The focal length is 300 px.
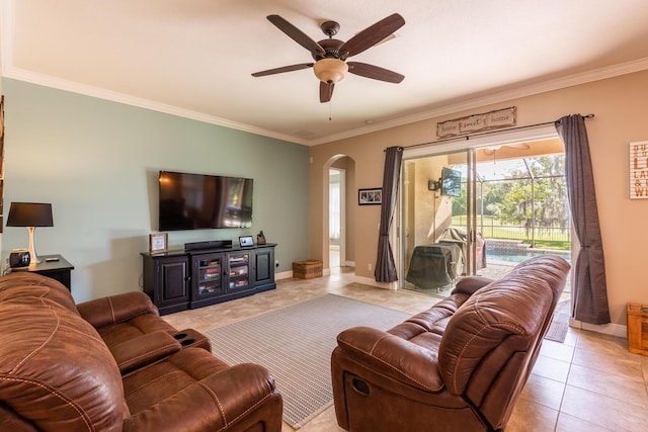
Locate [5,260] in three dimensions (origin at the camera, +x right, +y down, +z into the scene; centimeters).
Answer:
(-342, 48, 320)

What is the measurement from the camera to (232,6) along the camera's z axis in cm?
229

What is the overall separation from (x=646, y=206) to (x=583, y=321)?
1.34m

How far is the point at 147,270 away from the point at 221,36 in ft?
9.94

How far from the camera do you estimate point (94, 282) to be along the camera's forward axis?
374 cm

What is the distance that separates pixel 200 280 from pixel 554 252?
6214mm

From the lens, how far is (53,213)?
3.45 m

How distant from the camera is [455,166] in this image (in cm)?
455

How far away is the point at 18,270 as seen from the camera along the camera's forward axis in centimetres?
265

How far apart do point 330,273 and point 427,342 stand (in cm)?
453

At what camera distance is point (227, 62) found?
3.08 metres

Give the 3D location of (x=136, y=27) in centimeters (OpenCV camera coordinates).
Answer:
(-159, -160, 253)

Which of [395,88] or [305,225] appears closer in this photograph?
[395,88]

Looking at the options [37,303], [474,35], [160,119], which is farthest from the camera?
[160,119]

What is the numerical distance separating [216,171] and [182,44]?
7.68 ft

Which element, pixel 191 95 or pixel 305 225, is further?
pixel 305 225

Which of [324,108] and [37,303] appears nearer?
[37,303]

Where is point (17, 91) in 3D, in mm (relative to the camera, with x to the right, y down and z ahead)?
(-3359, -1366, 3270)

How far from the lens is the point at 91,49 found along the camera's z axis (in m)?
2.83

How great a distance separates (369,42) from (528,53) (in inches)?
70.9

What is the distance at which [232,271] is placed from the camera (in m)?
4.55

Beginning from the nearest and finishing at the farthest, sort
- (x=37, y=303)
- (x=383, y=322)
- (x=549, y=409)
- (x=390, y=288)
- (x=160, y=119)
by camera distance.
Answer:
(x=37, y=303) < (x=549, y=409) < (x=383, y=322) < (x=160, y=119) < (x=390, y=288)

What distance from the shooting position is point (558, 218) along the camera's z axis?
521 cm
